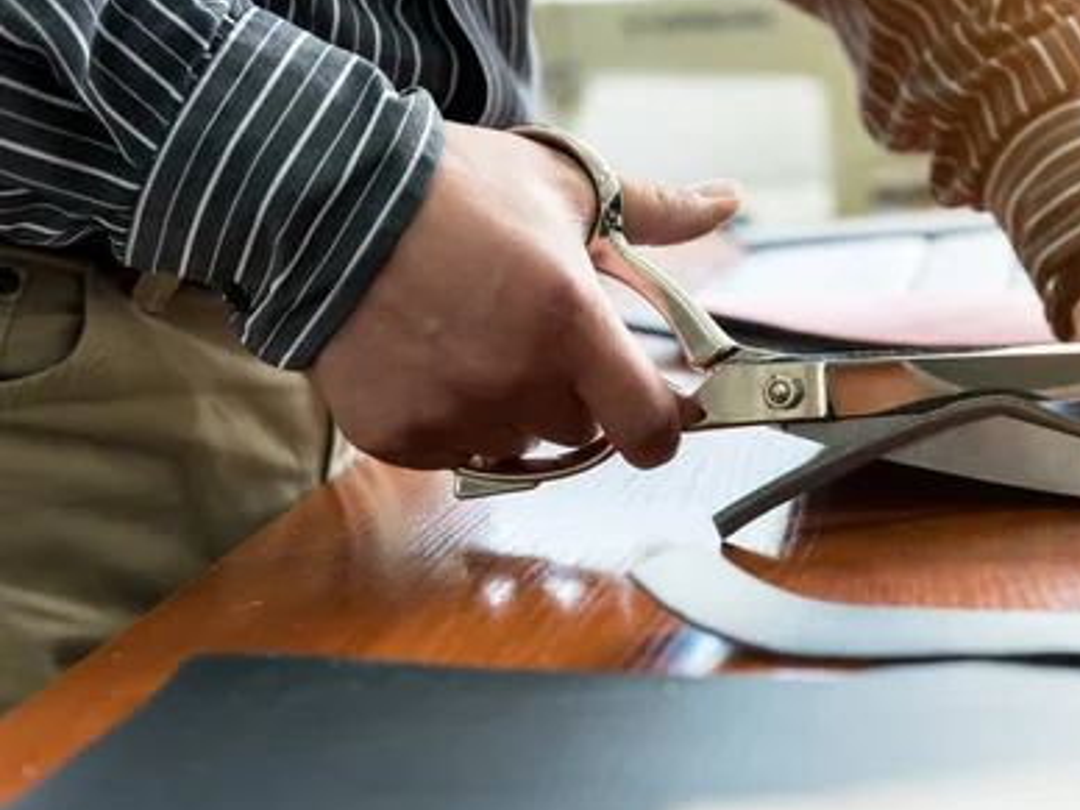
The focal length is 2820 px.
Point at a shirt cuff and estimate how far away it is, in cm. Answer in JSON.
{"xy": [285, 182], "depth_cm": 80.9}
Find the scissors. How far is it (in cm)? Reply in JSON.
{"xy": [844, 377], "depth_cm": 87.3}
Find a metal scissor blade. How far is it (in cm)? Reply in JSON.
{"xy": [1036, 377], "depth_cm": 86.4}
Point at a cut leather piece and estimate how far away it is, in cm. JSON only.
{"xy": [961, 630], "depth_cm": 74.2}
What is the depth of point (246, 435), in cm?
98.7
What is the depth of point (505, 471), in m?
0.884
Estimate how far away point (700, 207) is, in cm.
90.1
